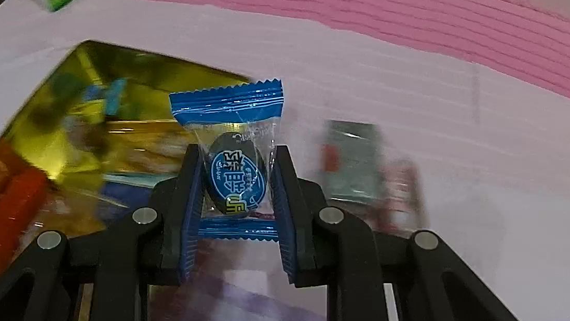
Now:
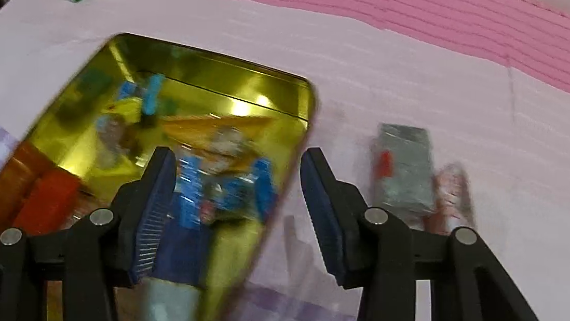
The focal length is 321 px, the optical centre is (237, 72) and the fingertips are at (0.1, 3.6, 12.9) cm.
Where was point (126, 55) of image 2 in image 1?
[94, 62]
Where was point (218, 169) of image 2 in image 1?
[166, 169]
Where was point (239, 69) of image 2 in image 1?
[198, 73]
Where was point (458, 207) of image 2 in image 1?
[406, 201]
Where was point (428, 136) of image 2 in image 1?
[377, 132]
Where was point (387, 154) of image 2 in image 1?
[334, 150]
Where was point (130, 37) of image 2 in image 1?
[97, 44]
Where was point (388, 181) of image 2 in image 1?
[333, 176]
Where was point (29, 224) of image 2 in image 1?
[3, 217]
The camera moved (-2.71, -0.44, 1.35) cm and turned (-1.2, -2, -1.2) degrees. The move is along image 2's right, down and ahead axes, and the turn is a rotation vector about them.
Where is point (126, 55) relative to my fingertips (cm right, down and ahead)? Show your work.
Match in image 1: (94, 62)
Lens distortion: too large to triangulate
Depth ~ 26.8 cm
Right of the camera ~ -9.7 cm
Down from the camera ~ -1.5 cm
Offset = (right, down, depth) - fingertips = (-9.7, -1.5, 26.8) - (0.1, 3.6, 12.9) = (-9.8, -5.1, 13.9) cm
Between the fingers? no
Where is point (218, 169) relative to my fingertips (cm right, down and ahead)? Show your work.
Match in image 1: (166, 169)
Lens distortion: small
Without the rotation = (166, 169) rotated by (1.2, 2, 1.2) degrees = (176, 160)
Parallax in x = 176 - 218 = -42 px
Pixels from centre = 176 - 237 = -61 px
Depth = (focal length * move right - pixels from centre * move ahead) / parallax = (321 * (-2.71) - (-61) * 1.35) / (-42) = (-869.91 - (-82.35)) / (-42) = -787.56 / (-42) = 18.8 cm
Right of the camera ~ -1.1 cm
Down from the camera ~ 5.9 cm
Offset = (right, down, depth) - fingertips = (-1.1, 5.9, 18.8) - (0.1, 3.6, 12.9) = (-1.2, 2.3, 5.9) cm
Between the fingers? no
